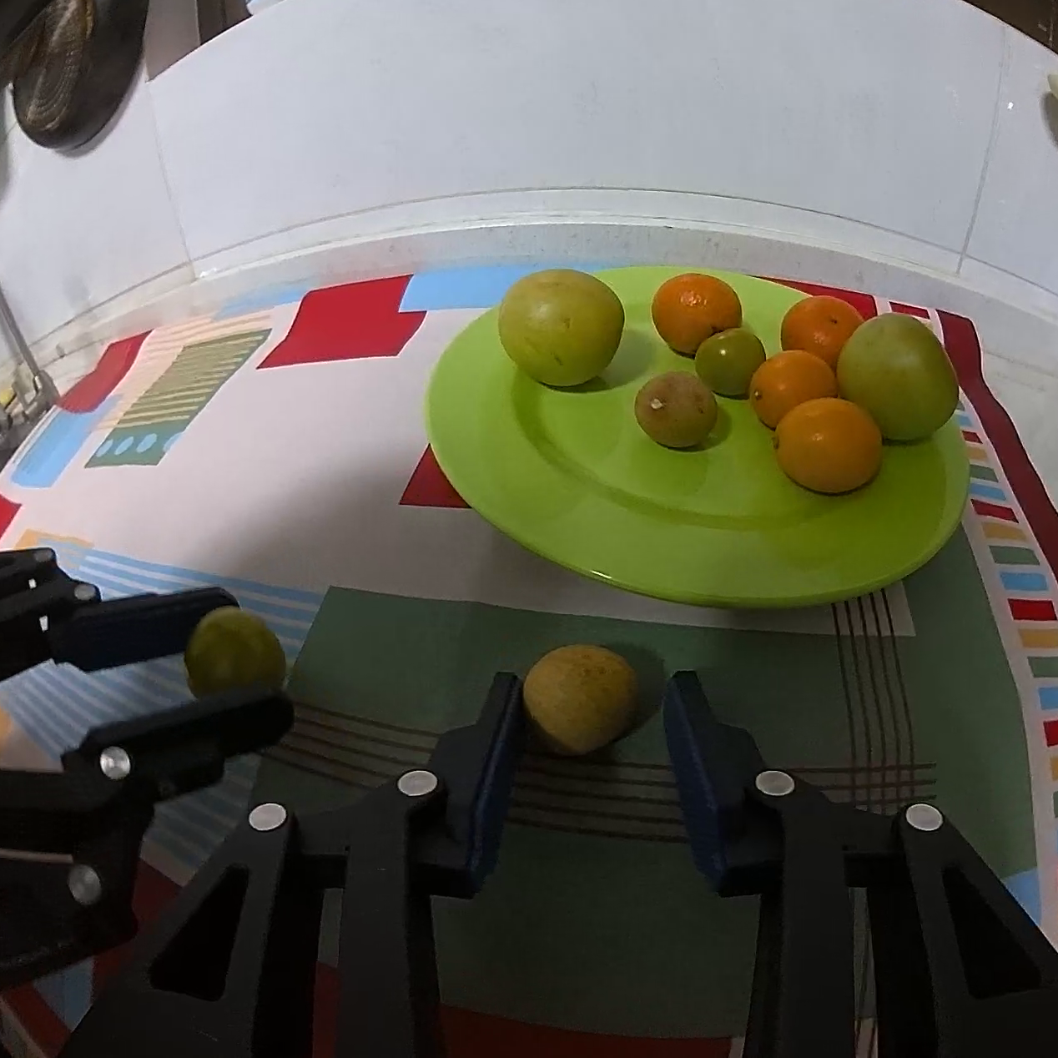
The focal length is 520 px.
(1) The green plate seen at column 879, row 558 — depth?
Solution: Approx. 13.4 centimeters
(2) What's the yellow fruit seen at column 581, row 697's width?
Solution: Approx. 2.7 centimeters
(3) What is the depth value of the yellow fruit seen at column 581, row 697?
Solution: Approx. 10.8 centimeters
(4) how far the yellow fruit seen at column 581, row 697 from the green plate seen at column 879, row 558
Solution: Approx. 9.5 centimeters
